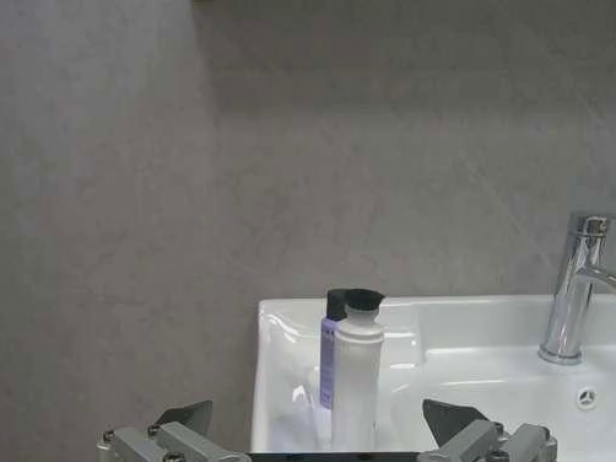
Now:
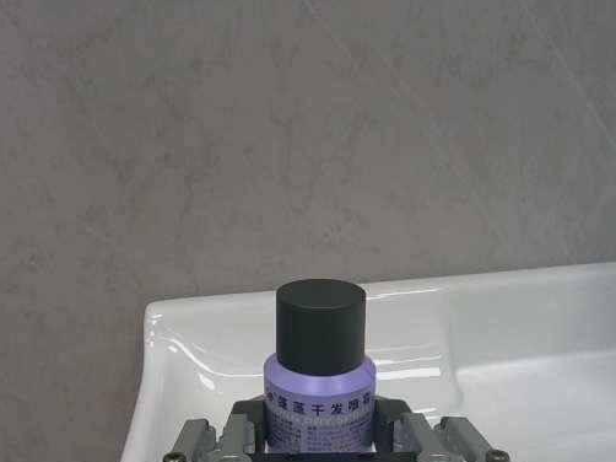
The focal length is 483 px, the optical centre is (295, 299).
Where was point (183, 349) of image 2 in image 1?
[278, 321]
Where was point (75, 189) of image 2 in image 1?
[230, 240]
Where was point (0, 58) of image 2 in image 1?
[205, 178]
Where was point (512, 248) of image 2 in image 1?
[462, 283]
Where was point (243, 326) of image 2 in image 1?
[309, 314]
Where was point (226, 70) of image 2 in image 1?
[310, 186]
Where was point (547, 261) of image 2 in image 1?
[485, 291]
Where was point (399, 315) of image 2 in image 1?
[393, 315]
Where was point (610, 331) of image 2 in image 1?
[520, 334]
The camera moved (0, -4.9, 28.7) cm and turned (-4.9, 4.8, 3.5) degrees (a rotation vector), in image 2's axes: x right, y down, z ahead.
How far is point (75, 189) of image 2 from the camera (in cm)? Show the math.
Same point in image 1: (230, 240)
Lens distortion: small
Without the rotation = (230, 240) rotated by (4.9, -4.8, -3.5) degrees = (182, 202)
Parallax in x = 182 - 75 = 107 px
Pixels from centre = 182 - 295 = -113 px
Depth = (focal length · move right - pixels from centre · move ahead) / parallax = (483 · 0 - (-113) · 28.7) / 107 = (0 - (-3243.1)) / 107 = 3243.1 / 107 = 30.3 cm
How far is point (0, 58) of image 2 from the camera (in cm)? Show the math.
Same point in image 1: (205, 178)
Lens distortion: small
Without the rotation = (205, 178) rotated by (4.9, -4.8, -3.5) degrees = (151, 137)
Parallax in x = 151 - 0 = 151 px
Pixels from centre = 151 - 295 = -144 px
Depth = (focal length · move right - pixels from centre · move ahead) / parallax = (483 · 0 - (-144) · 28.7) / 151 = (0 - (-4132.8)) / 151 = 4132.8 / 151 = 27.4 cm
